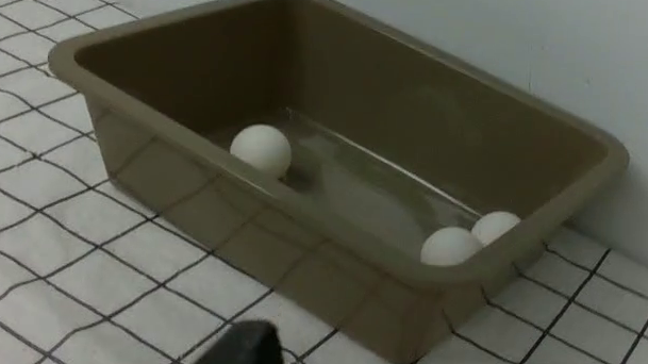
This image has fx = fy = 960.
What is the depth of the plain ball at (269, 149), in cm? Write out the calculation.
Physical size ≈ 3.8 cm
Edge pixels: (238, 134), (291, 160)
Size in the image = sqrt((291 - 238)^2 + (160 - 134)^2) = 59 px
Distance from the camera = focal length * physical size / size in the image = 960 * 3.8 / 59 = 61.8 cm
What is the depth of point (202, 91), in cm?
67.0
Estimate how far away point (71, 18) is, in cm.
79.9
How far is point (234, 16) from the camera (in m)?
0.68
